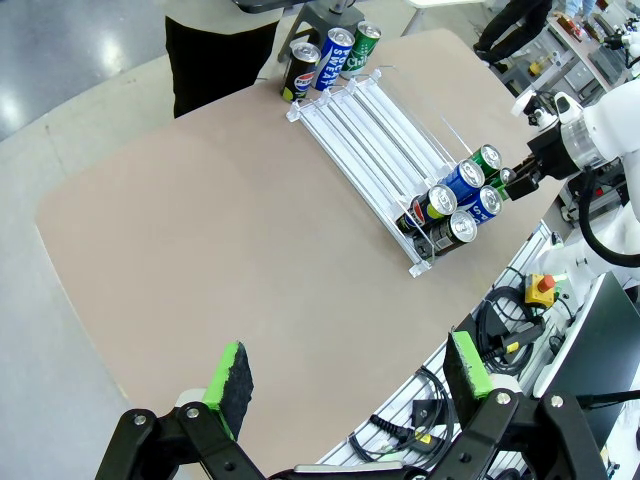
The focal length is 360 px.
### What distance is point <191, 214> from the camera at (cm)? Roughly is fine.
54

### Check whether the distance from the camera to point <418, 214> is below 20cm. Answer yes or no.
no

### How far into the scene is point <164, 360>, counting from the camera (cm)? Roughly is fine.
46

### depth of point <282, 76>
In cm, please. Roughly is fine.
68

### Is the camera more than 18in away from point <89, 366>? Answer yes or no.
yes

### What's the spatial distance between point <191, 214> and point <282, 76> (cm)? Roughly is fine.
35

